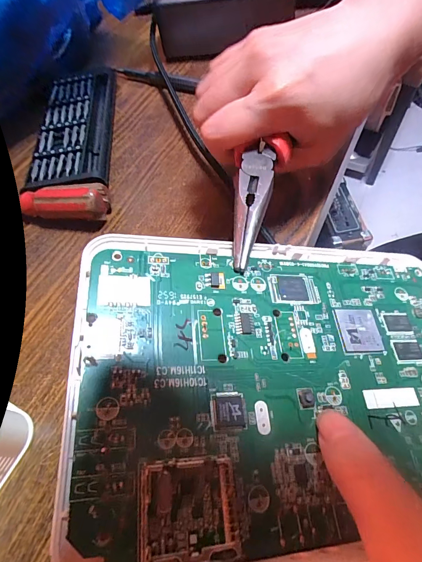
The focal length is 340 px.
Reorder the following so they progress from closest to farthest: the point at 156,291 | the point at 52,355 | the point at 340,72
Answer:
1. the point at 156,291
2. the point at 340,72
3. the point at 52,355

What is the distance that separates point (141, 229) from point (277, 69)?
13.0 cm

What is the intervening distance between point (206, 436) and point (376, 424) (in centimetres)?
6.8

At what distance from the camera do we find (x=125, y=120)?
0.30m

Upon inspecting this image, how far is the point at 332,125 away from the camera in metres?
0.17

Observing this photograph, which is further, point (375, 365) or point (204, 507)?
point (375, 365)

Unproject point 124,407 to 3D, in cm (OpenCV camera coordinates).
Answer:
(-2.8, 4.1, 11.0)

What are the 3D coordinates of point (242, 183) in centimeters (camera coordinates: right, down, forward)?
(1.5, -4.8, 16.4)

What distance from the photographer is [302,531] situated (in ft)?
0.35

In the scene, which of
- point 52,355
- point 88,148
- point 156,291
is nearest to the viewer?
point 156,291

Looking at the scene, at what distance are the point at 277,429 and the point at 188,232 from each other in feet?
0.48

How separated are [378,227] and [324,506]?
117.2 centimetres

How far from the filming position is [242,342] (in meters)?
0.13

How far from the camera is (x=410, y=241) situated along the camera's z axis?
0.41 metres

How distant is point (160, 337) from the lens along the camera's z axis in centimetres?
12.5

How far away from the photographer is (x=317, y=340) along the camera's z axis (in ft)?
0.47

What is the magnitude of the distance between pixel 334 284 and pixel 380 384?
4.7 cm

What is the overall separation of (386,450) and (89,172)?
249 mm

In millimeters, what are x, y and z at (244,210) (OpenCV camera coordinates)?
(16, -33, 156)

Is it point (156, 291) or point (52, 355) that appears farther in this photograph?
point (52, 355)

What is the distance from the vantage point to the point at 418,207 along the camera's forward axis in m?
1.14

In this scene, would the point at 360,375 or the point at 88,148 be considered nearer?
the point at 360,375

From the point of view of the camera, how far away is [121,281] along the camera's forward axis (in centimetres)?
13.2
